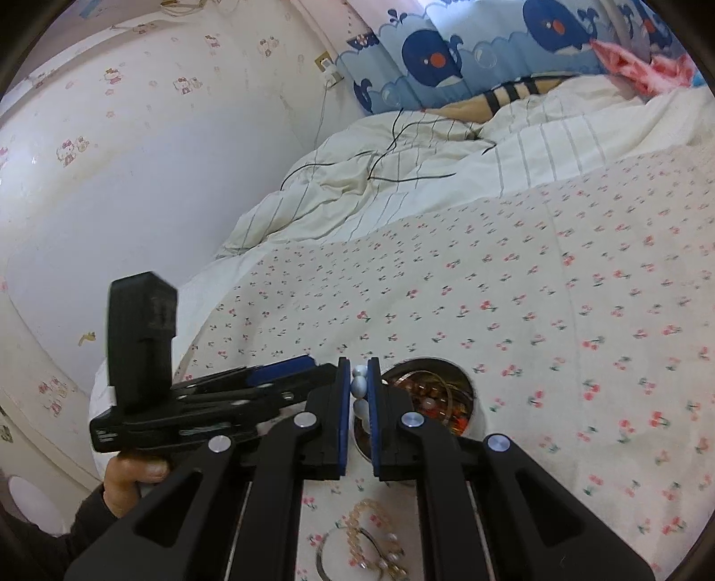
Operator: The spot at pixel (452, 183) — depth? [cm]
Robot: The depth is 49.9 centimeters.
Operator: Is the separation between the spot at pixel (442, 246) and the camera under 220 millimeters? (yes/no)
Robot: no
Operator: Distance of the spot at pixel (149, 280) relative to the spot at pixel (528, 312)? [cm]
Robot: Roughly 30.6 centimeters in a straight line.
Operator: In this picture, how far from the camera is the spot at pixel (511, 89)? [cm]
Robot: 56.4 centimeters from the camera.
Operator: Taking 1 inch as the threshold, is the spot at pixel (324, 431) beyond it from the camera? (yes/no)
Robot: yes
